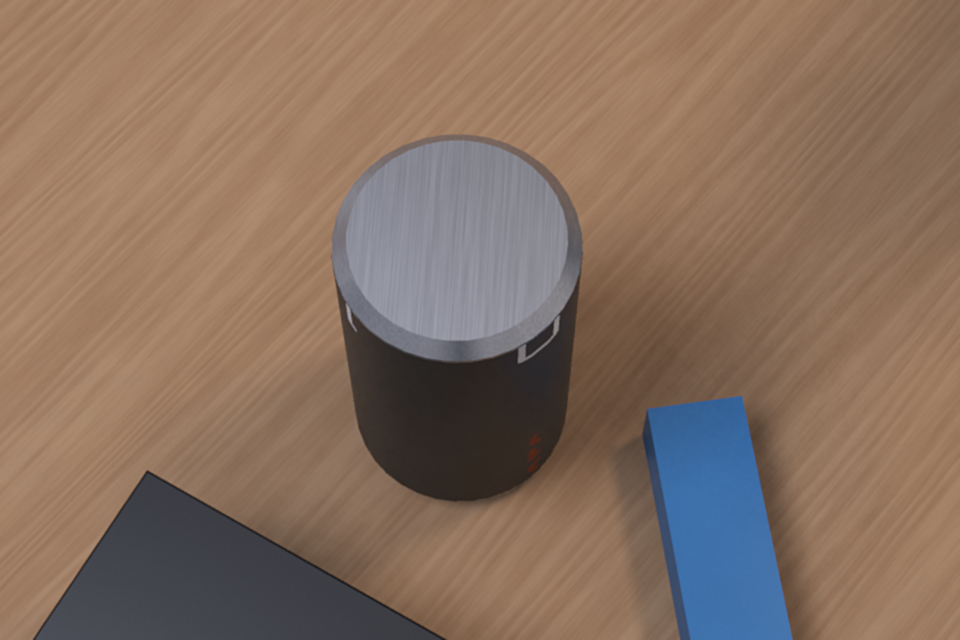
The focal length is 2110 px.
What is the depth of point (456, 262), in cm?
54.8
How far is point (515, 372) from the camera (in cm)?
55.9
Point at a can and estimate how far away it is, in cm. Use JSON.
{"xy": [458, 313], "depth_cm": 54.3}
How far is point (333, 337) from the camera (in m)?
0.672
